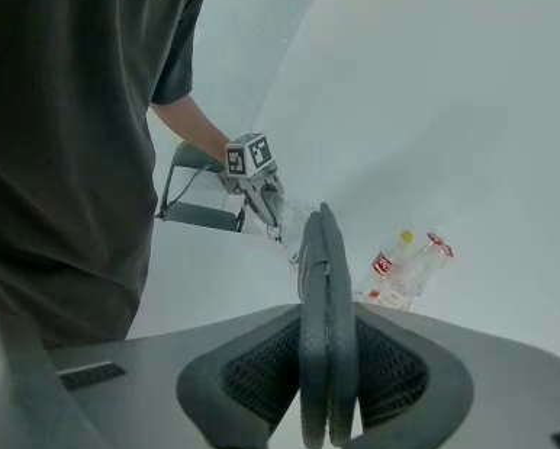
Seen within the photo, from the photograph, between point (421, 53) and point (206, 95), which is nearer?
point (421, 53)

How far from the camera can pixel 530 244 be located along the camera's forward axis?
0.23 m

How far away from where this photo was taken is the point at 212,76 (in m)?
1.04

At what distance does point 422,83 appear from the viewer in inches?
17.57

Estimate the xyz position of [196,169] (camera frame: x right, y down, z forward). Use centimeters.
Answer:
(-47.3, -29.6, 121.0)

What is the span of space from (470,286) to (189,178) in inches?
53.21

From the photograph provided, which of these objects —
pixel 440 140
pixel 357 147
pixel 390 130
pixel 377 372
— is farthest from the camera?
pixel 357 147

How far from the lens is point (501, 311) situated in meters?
0.27

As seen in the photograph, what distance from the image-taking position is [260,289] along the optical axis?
519mm

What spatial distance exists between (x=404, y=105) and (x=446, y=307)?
0.55 meters

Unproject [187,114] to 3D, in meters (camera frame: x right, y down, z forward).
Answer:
(-0.199, -0.220, 0.421)

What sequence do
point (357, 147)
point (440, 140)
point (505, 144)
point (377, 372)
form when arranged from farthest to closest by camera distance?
point (357, 147)
point (440, 140)
point (505, 144)
point (377, 372)

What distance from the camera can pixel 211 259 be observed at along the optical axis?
1.769 feet

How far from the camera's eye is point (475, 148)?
33.7cm

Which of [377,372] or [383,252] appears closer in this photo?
[377,372]

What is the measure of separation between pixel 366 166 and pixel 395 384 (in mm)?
652

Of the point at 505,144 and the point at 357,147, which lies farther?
the point at 357,147

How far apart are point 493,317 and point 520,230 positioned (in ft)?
0.58

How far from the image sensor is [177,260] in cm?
49.5

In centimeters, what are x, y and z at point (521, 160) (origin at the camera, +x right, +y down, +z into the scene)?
(45.0, -11.0, 24.7)

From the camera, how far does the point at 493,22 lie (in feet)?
0.80

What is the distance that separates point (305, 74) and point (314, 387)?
3.740 ft

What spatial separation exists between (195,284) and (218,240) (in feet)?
0.52
